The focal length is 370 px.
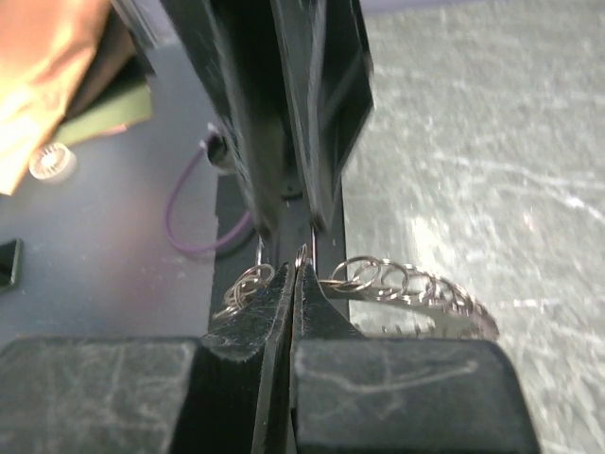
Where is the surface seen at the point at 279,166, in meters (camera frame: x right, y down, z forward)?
(-0.013, -0.026, 0.164)

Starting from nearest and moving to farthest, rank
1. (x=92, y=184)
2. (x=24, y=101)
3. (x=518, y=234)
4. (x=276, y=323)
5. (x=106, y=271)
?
1. (x=276, y=323)
2. (x=518, y=234)
3. (x=106, y=271)
4. (x=92, y=184)
5. (x=24, y=101)

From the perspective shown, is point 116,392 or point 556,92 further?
point 556,92

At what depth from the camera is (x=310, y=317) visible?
0.294ft

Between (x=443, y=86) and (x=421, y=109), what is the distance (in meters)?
0.06

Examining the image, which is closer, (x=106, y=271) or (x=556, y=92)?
(x=106, y=271)

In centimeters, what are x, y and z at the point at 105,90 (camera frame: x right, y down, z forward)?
(-34.8, -23.0, 62.8)

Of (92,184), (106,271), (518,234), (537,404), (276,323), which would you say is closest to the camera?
(276,323)

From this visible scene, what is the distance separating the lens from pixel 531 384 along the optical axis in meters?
0.34

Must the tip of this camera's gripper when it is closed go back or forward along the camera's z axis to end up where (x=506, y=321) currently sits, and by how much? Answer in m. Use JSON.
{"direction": "forward", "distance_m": 0.221}

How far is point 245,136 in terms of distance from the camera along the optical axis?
13.6 centimetres

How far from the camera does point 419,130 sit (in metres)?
0.50

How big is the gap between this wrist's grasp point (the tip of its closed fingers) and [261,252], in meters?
0.30

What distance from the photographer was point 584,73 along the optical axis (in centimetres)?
50.4

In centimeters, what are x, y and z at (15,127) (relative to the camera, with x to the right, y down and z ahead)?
(-45.0, -15.0, 56.4)

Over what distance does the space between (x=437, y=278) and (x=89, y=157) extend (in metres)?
0.53

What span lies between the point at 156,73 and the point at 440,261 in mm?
554

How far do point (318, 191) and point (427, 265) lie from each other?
0.31 meters

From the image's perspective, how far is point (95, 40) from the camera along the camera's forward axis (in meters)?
0.67

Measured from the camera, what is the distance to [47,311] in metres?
0.45

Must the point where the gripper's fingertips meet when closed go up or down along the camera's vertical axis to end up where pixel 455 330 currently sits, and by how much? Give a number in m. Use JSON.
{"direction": "down", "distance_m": 0.081}

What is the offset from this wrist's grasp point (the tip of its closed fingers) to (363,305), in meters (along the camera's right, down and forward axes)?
(0.064, 0.068, 0.251)

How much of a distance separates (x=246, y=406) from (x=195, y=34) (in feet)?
0.42

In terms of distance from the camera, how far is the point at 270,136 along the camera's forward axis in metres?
0.16

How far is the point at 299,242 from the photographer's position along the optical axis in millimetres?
444

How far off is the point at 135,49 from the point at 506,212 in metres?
0.61

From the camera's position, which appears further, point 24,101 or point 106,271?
point 24,101
